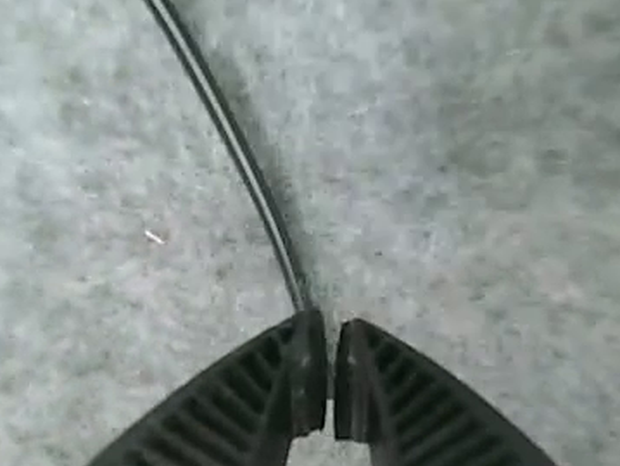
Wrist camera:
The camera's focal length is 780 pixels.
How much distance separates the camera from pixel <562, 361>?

17 centimeters from the camera.

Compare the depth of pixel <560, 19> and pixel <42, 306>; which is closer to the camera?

Should be pixel <560, 19>.

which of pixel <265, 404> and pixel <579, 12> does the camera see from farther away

Pixel <579, 12> lies farther out.

